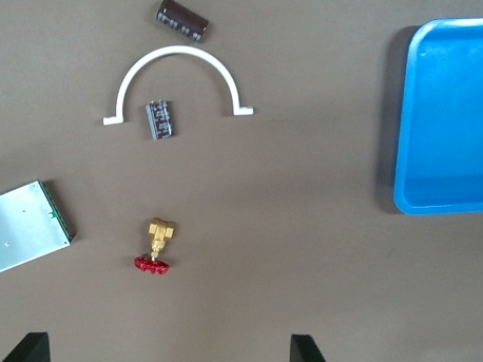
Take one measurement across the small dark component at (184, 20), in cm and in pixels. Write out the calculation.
Physical size ~ 6.1 cm
Endpoints: (159, 6), (203, 31)
Size in the image = sqrt((203 - 159)**2 + (31 - 6)**2) = 51 px
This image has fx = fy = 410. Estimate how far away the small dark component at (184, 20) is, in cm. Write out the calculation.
Distance = focal length * physical size / size in the image = 410 * 6.1 / 51 = 49.0 cm
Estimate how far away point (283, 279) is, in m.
0.643
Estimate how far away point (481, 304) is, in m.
0.680
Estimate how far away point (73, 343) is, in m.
0.653
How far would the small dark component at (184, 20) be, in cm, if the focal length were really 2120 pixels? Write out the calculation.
Distance = focal length * physical size / size in the image = 2120 * 6.1 / 51 = 253.6 cm
